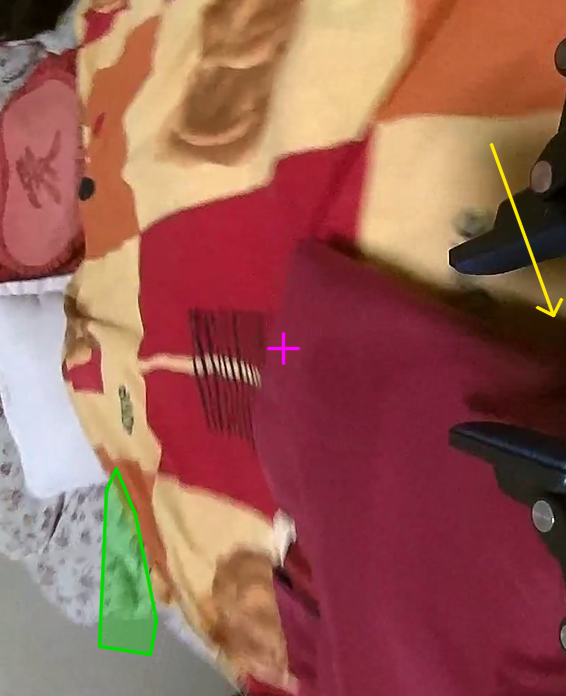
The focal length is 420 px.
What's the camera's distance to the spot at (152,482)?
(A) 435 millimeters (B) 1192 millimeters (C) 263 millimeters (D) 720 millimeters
(A) 435 millimeters
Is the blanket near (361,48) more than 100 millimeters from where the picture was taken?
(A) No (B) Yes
(B) Yes
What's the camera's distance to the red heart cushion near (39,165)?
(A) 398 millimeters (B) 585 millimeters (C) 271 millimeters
(B) 585 millimeters
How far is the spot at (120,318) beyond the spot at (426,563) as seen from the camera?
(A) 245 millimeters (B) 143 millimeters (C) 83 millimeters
(A) 245 millimeters
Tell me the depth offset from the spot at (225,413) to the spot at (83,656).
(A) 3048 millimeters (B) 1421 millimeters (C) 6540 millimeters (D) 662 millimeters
(D) 662 millimeters
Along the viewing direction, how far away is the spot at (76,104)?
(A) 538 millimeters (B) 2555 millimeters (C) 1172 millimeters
(A) 538 millimeters
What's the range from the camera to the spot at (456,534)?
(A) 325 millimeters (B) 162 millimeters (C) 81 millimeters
(B) 162 millimeters
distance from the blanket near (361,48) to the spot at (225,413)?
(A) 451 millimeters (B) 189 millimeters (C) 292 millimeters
(C) 292 millimeters
